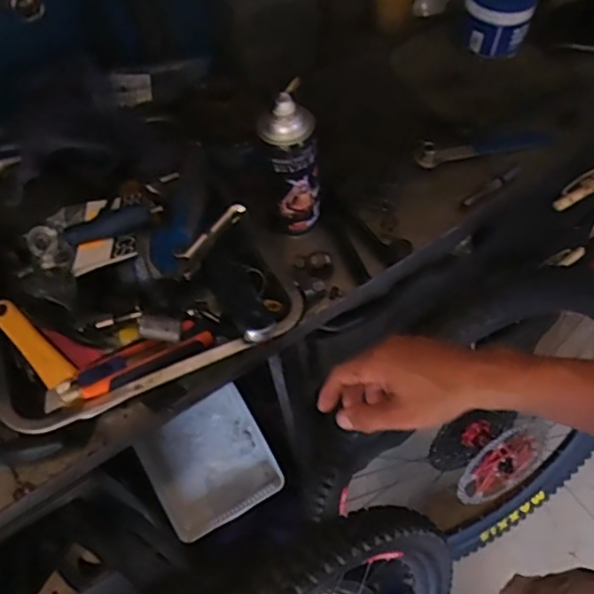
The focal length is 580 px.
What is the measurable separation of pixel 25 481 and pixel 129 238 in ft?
0.908

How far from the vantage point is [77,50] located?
2.269 feet

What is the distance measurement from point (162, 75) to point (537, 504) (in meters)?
1.161

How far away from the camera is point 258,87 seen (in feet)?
2.613

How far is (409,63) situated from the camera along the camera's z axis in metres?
0.856

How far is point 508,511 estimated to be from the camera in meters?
1.283

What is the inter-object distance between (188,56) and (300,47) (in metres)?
0.156

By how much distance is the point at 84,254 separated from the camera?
539 mm

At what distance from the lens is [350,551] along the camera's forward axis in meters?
0.735

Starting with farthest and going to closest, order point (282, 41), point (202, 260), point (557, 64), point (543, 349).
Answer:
1. point (543, 349)
2. point (557, 64)
3. point (282, 41)
4. point (202, 260)

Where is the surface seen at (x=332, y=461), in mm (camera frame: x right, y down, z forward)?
(52, 246, 864)

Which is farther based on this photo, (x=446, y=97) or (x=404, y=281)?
(x=446, y=97)

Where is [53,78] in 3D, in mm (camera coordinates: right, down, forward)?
(-296, -266, 701)

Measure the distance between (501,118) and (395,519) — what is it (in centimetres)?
59.5

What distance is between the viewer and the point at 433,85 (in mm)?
840

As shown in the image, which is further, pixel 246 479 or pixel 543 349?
pixel 246 479

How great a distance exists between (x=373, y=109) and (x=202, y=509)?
0.897 m

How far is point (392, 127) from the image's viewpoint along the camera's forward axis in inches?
31.31

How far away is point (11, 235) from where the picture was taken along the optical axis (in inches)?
25.21

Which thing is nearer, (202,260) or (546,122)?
(202,260)

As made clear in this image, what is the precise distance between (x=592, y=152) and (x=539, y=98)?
10.7cm

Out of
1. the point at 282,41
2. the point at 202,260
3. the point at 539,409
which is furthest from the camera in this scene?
the point at 282,41

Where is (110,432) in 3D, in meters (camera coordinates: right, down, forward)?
(-0.198, 0.144, 0.612)
